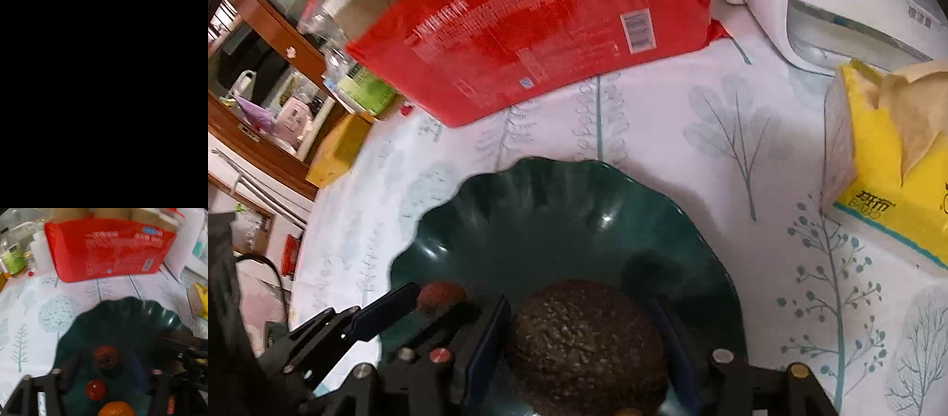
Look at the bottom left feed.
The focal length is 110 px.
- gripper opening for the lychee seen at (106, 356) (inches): 1
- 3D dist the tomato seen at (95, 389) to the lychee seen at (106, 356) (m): 0.04
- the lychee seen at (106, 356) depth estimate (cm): 12
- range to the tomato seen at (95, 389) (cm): 11
